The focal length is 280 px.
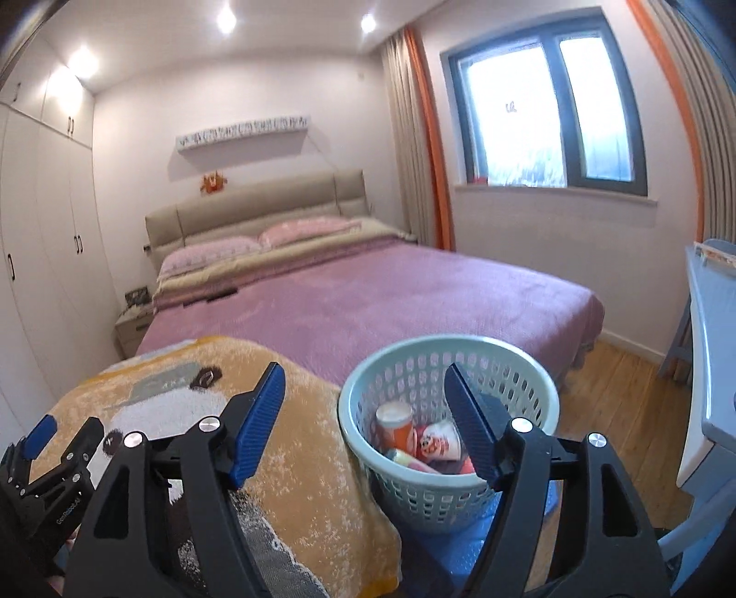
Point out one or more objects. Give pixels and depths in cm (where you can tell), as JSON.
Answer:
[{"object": "paper cup", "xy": [437, 442], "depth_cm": 39.1}, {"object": "blue stool", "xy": [442, 552]}, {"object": "pink tube", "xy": [407, 460]}, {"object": "blanket", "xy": [295, 483], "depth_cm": 19.8}, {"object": "can", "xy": [394, 423], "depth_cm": 36.0}]

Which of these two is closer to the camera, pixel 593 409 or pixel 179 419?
pixel 179 419

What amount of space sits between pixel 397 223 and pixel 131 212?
8.255 ft

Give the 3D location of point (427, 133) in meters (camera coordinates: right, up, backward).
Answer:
(0.510, 1.414, -2.090)

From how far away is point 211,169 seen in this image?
1.887 m

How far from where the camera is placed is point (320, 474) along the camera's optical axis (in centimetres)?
20.8

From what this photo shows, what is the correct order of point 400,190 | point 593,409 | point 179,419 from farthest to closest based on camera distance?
point 400,190, point 593,409, point 179,419

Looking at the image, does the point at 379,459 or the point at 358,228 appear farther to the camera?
the point at 358,228

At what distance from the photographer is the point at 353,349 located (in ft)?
2.475

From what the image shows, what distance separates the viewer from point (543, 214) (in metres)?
1.537

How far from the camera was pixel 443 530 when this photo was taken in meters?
0.304

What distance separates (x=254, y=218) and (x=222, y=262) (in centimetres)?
63.8

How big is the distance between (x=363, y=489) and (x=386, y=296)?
88.0 centimetres

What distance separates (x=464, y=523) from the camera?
29.8 centimetres

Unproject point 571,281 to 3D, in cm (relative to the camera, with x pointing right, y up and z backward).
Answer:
(130.6, 11.3, -147.6)

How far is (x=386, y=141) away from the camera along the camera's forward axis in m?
2.538

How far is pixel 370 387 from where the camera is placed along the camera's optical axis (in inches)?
15.25

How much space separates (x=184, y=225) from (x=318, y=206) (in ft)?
3.636
